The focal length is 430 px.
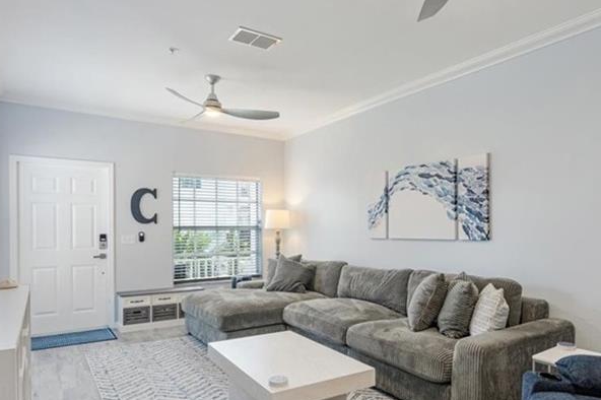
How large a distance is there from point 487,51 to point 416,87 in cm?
96

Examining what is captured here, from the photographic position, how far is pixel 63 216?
18.0ft

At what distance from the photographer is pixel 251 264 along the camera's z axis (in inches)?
264

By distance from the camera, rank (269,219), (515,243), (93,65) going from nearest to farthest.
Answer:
(515,243) < (93,65) < (269,219)

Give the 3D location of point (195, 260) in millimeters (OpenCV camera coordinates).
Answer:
(-1445, 876, 6297)

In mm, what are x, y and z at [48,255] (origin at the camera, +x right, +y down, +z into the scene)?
(-2879, 667, 5366)

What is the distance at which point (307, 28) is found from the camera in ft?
11.0

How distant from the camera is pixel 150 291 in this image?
5542 millimetres

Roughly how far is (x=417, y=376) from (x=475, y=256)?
4.54 feet

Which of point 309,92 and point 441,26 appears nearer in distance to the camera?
point 441,26

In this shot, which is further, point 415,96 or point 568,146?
point 415,96

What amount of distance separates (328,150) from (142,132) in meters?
2.40

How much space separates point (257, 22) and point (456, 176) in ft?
6.99

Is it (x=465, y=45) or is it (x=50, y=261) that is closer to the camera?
(x=465, y=45)

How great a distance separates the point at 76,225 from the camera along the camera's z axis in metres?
5.57

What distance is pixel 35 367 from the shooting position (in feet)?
13.4

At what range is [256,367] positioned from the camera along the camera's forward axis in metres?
2.60

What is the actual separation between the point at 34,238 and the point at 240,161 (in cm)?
269

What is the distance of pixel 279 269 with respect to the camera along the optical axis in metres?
5.35

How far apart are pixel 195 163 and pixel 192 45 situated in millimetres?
2718

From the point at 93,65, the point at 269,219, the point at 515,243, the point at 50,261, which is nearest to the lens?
the point at 515,243

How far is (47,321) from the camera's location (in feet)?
17.4

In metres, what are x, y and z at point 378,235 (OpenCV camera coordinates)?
(0.90, 0.41, 4.84)
